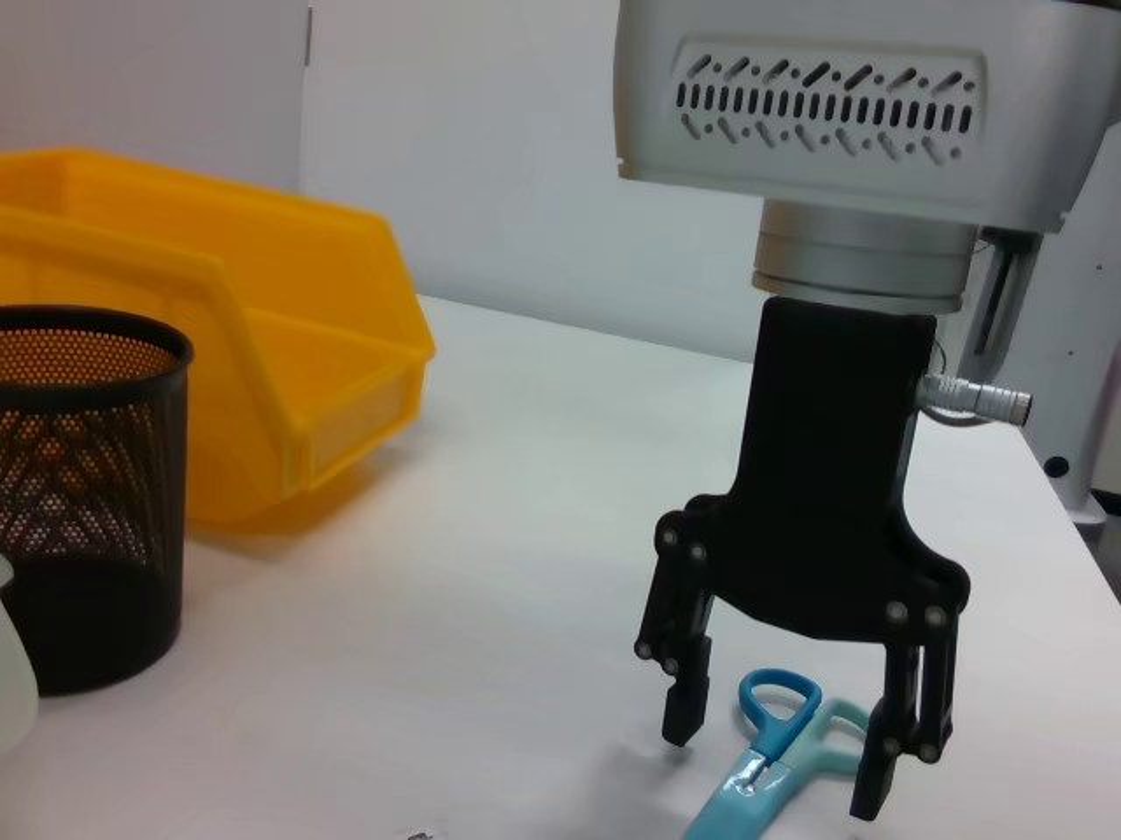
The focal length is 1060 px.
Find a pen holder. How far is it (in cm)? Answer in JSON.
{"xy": [77, 527], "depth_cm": 32.7}
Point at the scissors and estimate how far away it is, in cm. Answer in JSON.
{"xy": [773, 770], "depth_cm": 35.6}
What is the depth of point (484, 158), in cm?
85.2
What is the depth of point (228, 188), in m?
0.535
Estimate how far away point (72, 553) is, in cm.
33.0
